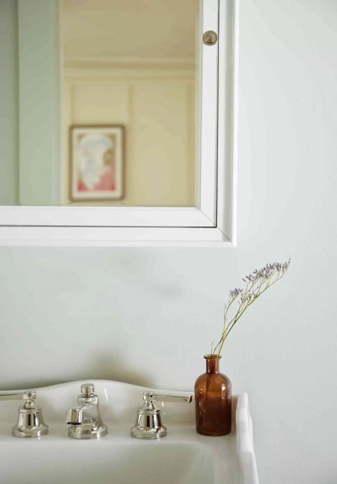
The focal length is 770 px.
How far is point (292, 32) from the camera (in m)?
1.341
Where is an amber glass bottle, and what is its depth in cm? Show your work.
Location: (213, 400)
Edge pixels: (212, 354), (215, 436)
Size in the image = √((215 − 212)² + (436 − 354)²) = 82 px
Actual size ≈ 13.0 cm
Distance = focal length × actual size ÷ size in the image = 770 × 13.0 ÷ 82 = 122.1 cm
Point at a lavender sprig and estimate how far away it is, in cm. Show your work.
Location: (249, 294)
Edge pixels: (211, 353), (289, 258)
Size in the image = √((289 − 211)² + (353 − 258)²) = 123 px
Actual size ≈ 21.2 cm
Distance = focal length × actual size ÷ size in the image = 770 × 21.2 ÷ 123 = 132.7 cm
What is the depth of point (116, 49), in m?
1.301
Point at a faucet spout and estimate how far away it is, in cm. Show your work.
Location: (86, 416)
Edge pixels: (85, 438), (87, 383)
Size in the image = √((87 − 85)² + (438 − 383)²) = 55 px
Actual size ≈ 8.6 cm
Distance = focal length × actual size ÷ size in the image = 770 × 8.6 ÷ 55 = 120.4 cm
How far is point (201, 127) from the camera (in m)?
1.301
